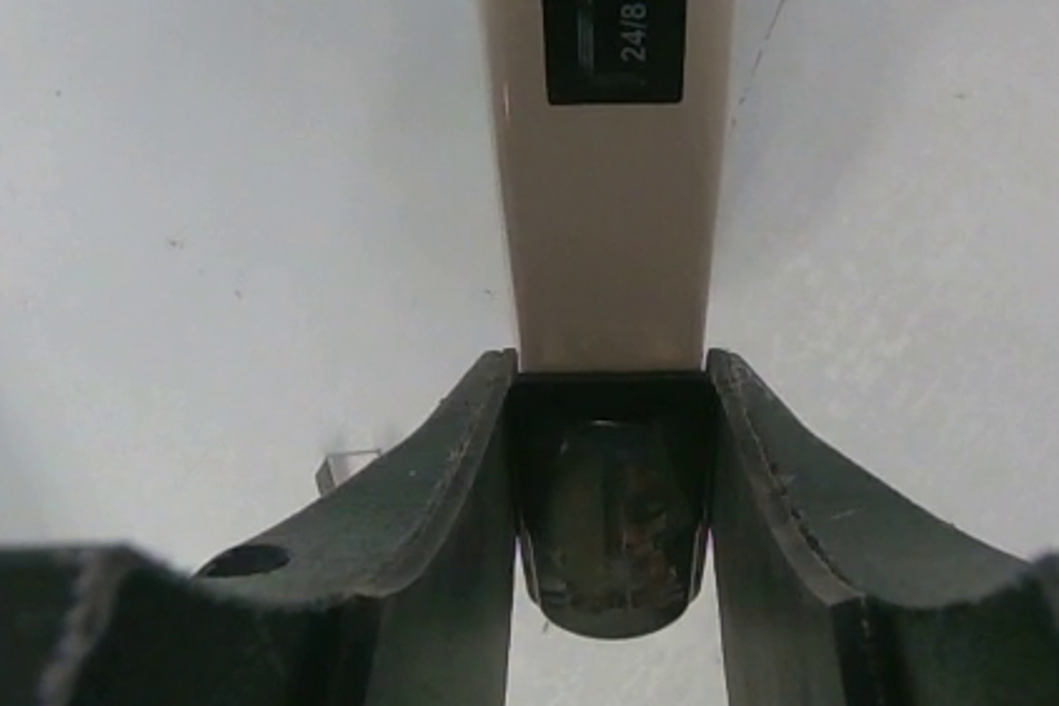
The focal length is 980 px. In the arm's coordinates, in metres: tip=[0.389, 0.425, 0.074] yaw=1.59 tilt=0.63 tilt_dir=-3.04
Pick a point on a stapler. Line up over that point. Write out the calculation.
Stapler: pixel (607, 23)
Spot straight below the gripper: (614, 365)
Error right in the picture ≈ 0.003 m
Error up in the picture ≈ 0.052 m
Picture right, in the arm's axes = (cos(yaw), sin(yaw)) = (cos(1.59), sin(1.59)) = (-0.019, 1.000)
Picture up, in the arm's axes = (-sin(yaw), cos(yaw)) = (-1.000, -0.019)
Move = error right × picture right + error up × picture up = 0.003 × (-0.019, 1.000) + 0.052 × (-1.000, -0.019) = (-0.052, 0.002) m
Target = tip + move = (0.389, 0.425) + (-0.052, 0.002) = (0.337, 0.427) m
Length of the move = √((-0.052)² + 0.002²) = 0.052 m
Lined up already (within 0.02 m)? 0.052 ≥ 0.02, so no
